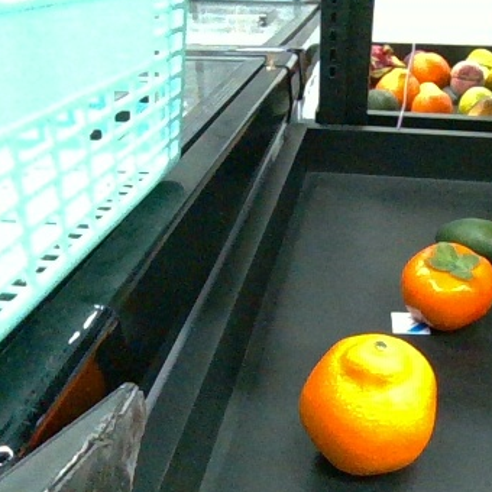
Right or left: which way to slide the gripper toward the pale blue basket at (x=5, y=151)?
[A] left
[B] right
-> A
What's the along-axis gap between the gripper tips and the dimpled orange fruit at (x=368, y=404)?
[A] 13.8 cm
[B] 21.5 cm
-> B
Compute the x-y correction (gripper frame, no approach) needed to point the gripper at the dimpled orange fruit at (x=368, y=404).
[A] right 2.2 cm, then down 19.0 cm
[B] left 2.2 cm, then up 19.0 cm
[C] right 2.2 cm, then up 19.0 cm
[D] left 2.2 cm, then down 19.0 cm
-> A
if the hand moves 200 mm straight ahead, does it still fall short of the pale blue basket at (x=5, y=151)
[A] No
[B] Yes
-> A
